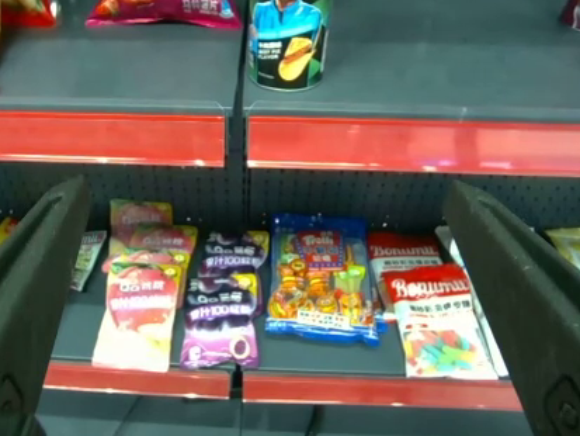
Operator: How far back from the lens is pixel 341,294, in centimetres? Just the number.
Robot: 71.5
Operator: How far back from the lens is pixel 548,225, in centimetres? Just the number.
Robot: 90.3
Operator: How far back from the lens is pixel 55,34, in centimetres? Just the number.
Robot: 47.2
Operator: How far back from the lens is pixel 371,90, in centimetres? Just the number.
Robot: 39.8
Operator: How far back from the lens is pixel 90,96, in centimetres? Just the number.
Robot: 36.7
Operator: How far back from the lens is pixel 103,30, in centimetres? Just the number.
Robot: 48.4
